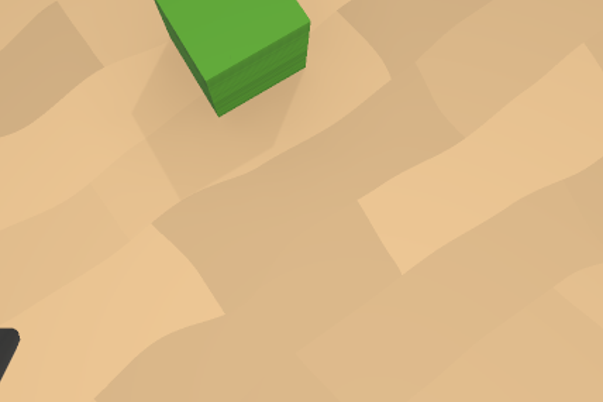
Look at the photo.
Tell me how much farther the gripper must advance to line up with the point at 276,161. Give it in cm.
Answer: 8.8 cm.
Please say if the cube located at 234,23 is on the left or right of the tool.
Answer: Left.
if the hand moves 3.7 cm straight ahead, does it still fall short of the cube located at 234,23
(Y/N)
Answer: Y.
